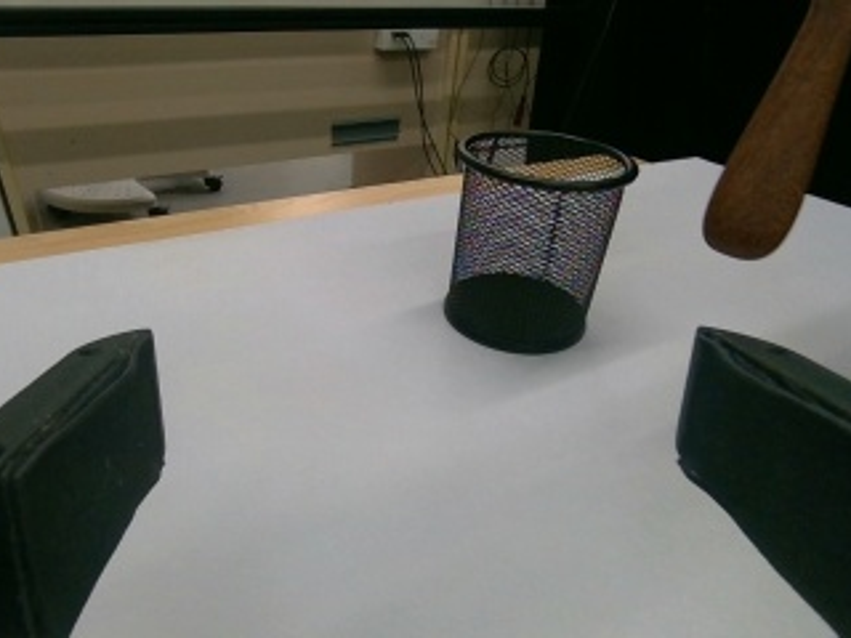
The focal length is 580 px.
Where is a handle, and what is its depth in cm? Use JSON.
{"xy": [769, 168], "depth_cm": 20.9}
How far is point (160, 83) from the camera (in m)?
1.305
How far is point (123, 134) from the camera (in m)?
1.331
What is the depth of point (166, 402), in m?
0.270
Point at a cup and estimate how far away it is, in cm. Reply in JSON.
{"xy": [506, 285], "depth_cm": 30.1}
